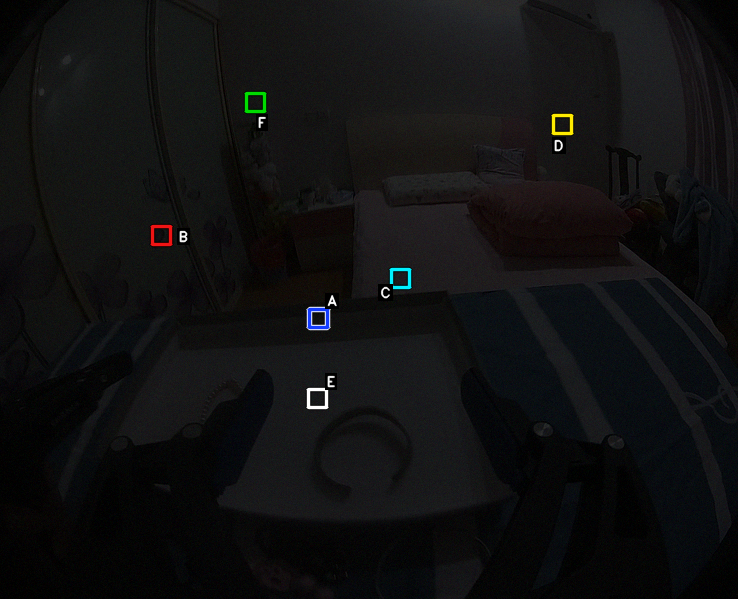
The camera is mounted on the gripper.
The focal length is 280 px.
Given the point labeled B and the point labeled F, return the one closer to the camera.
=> point labeled B
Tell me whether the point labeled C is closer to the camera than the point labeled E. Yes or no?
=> No
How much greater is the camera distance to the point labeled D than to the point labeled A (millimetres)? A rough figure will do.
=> 1344
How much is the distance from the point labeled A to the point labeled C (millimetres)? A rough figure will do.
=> 711
